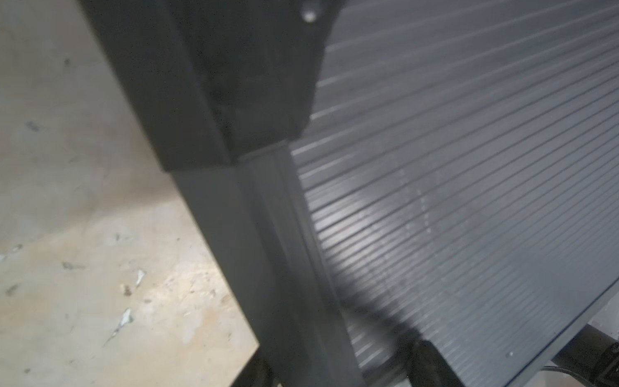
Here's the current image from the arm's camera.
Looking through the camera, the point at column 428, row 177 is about 6.7 cm away.
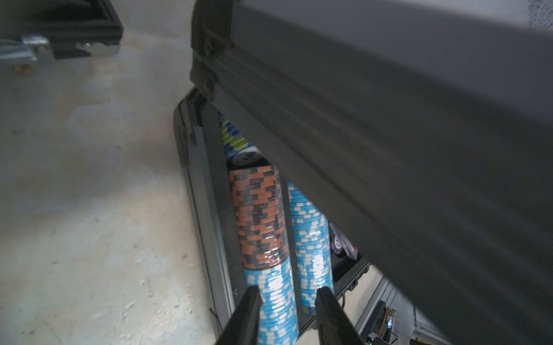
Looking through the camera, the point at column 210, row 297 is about 16.7 cm away.
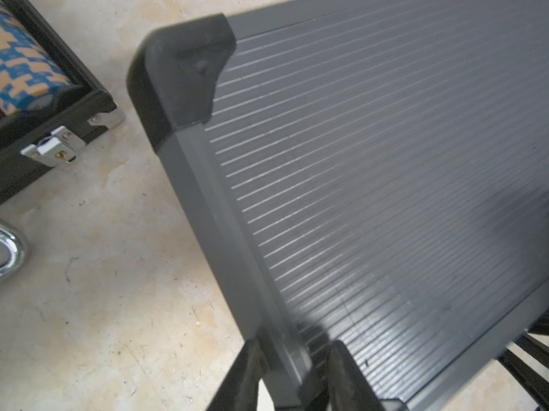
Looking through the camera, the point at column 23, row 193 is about 15.8 cm away.
